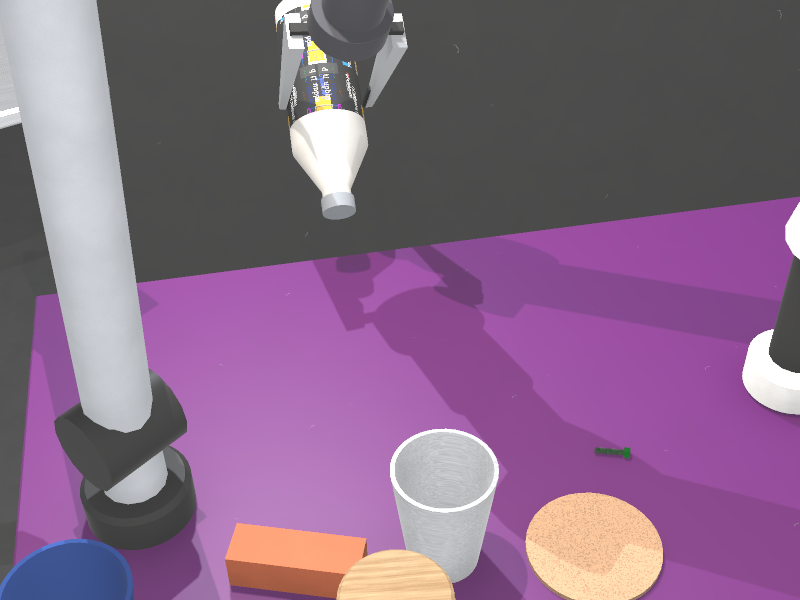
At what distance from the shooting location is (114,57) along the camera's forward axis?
120.9 centimetres

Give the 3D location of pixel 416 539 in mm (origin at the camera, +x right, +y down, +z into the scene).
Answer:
(11, 161, 761)

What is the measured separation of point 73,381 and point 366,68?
1.701ft

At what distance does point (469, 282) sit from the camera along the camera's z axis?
1.041m

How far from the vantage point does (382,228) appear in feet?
4.673

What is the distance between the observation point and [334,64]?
3.353 ft

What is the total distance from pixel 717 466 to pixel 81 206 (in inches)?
20.46

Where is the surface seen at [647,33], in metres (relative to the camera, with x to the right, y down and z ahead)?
(0.287, -0.310, 1.314)

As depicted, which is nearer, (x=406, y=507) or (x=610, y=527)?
(x=406, y=507)

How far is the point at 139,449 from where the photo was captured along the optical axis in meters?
0.766

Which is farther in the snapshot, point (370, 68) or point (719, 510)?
point (370, 68)

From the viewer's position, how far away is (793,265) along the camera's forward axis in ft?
2.792

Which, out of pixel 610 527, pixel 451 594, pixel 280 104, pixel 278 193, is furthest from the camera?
pixel 278 193

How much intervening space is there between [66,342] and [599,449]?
1.531 feet

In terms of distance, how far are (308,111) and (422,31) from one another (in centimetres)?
30.3

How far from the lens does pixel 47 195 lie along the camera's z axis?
61.6 centimetres

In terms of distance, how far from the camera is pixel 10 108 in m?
1.832

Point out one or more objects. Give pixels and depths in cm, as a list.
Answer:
- block (291, 559): 77.4 cm
- cup (445, 484): 80.3 cm
